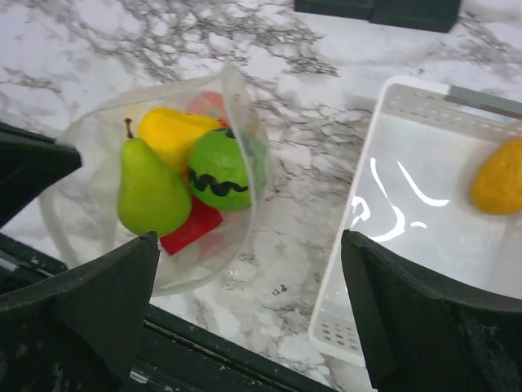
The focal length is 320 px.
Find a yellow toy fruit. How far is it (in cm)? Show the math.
Location: (497, 184)
Edge pixels: (496, 151), (496, 214)
Size in the image = 214 - 151 = 63 px
Real size: about 6.9 cm
Distance from the camera = focal length * real size / size in the image = 320 * 6.9 / 63 = 35.0 cm
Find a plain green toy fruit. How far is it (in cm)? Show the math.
Location: (155, 202)
Edge pixels: (120, 180), (187, 187)
Size in the image = sqrt((187 - 120)^2 + (187 - 180)^2) = 67 px
Real size: about 5.7 cm
Distance from the camera = focal length * real size / size in the image = 320 * 5.7 / 67 = 27.2 cm
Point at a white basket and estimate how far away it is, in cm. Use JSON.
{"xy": [428, 142], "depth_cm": 39.6}
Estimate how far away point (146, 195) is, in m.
0.272
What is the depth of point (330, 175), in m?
0.412
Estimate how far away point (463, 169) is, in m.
0.390
